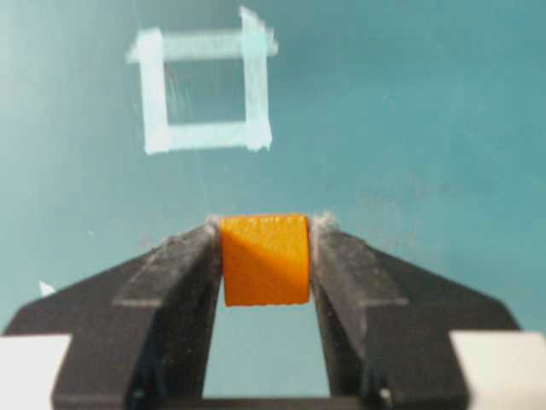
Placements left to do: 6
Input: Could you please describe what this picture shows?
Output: A gripper with dark fingers is around an orange block above a teal surface, which has a square outlined in whitish tape.
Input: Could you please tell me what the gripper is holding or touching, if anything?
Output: The gripper appears to be holding an orange block between its fingers.
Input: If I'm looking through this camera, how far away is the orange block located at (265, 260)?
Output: ~14.1 cm
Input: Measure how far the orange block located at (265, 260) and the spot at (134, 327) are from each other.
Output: ~6.2 cm
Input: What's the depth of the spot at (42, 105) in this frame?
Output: ~28.6 cm
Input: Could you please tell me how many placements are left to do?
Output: 6 placements
